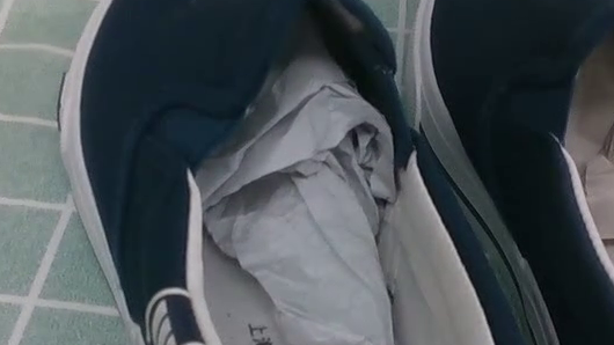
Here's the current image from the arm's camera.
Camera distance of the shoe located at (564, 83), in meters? Approx. 0.263 meters
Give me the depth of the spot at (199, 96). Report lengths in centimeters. Approx. 25.6 centimeters
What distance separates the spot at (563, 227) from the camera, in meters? Approx. 0.242 meters
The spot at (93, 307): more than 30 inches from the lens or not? No
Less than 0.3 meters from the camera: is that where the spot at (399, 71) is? No
